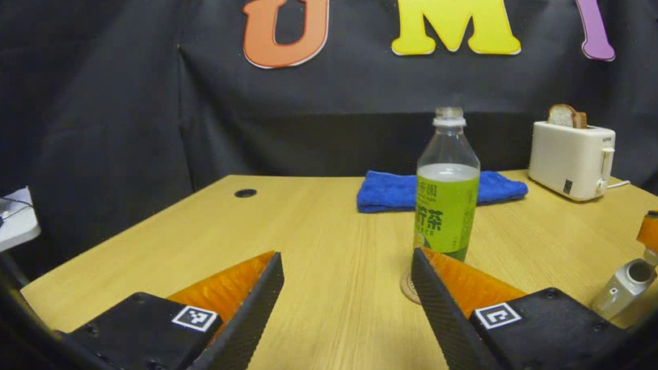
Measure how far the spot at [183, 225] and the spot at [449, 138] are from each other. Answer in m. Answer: roughly 0.417 m
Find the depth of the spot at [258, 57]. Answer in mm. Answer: 593 mm, roughly.
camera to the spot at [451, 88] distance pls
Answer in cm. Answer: I'd say 49.6 cm.
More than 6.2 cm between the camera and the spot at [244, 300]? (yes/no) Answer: yes
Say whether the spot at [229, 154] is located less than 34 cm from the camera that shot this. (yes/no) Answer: no
